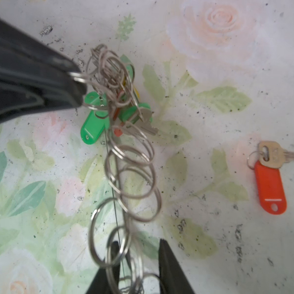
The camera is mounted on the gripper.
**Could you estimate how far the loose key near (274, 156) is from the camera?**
Maybe 15.8 cm.

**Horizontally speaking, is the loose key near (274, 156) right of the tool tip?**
Yep.

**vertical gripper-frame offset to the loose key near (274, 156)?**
Moving 1.6 cm up aligns it.

